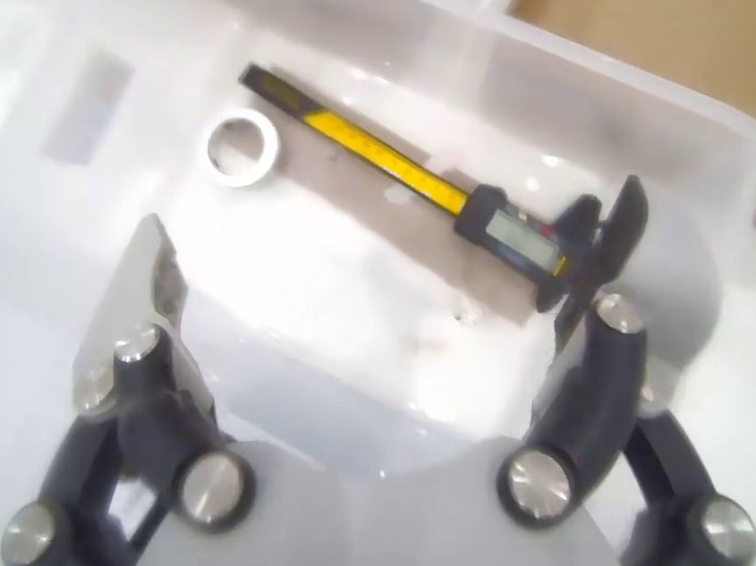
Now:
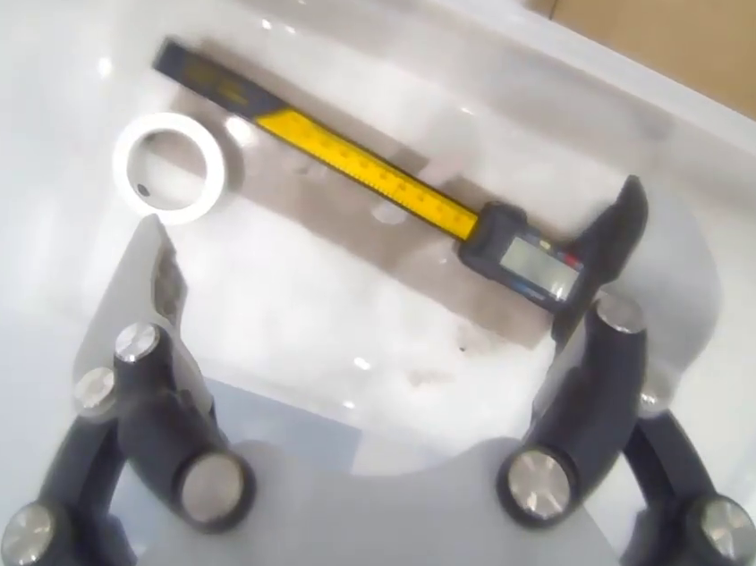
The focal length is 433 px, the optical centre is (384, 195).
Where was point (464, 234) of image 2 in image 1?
[457, 210]
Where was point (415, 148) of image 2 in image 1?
[422, 147]
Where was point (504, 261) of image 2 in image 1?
[488, 229]
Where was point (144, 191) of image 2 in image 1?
[216, 164]
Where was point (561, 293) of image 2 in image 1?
[540, 261]
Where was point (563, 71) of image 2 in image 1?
[498, 39]
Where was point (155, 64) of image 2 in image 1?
[239, 79]
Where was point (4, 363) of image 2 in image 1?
[76, 307]
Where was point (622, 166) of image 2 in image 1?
[590, 165]
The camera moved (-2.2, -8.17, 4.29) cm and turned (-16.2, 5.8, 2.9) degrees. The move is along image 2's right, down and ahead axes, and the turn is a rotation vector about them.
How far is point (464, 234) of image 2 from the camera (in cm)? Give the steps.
In image 1: (457, 210)
Lens distortion: small
Corrected for the turn = (457, 210) rotated by (16.2, -5.8, -2.9) degrees = (411, 83)
Disparity in y = 83 − 234 = -151 px
Pixels from centre = 83 − 195 = -112 px
Depth = (focal length × move down − pixels from centre × move ahead) ÷ disparity = (433 × (-8.17) − (-112) × 4.29) ÷ (-151) = (-3537.61 − (-480.48)) ÷ (-151) = -3057.13 ÷ (-151) = 20.2 cm
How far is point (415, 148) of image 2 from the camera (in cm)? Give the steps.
In image 1: (422, 147)
Lens distortion: small
Corrected for the turn = (422, 147) rotated by (16.2, -5.8, -2.9) degrees = (373, 15)
Disparity in y = 15 − 148 = -133 px
Pixels from centre = 15 − 195 = -180 px
Depth = (focal length × move down − pixels from centre × move ahead) ÷ disparity = (433 × (-8.17) − (-180) × 4.29) ÷ (-133) = (-3537.61 − (-772.2)) ÷ (-133) = -2765.41 ÷ (-133) = 20.8 cm
